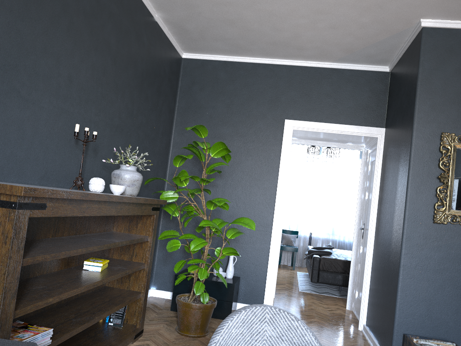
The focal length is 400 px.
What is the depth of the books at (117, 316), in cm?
335.3
